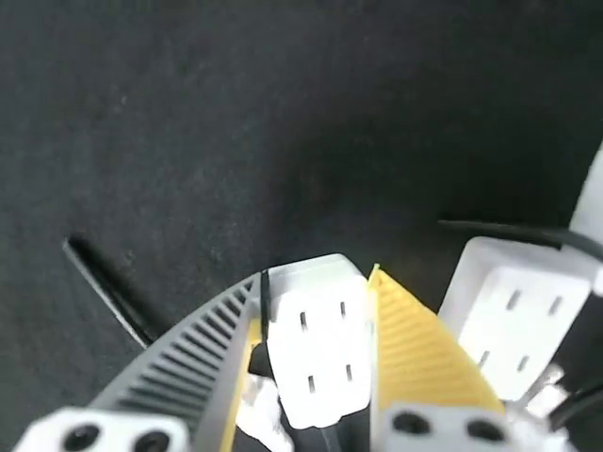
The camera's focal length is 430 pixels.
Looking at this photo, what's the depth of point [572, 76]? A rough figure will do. Around 11 cm
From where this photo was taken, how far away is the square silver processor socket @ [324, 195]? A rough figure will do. Not visible
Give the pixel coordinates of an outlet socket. [319, 362]
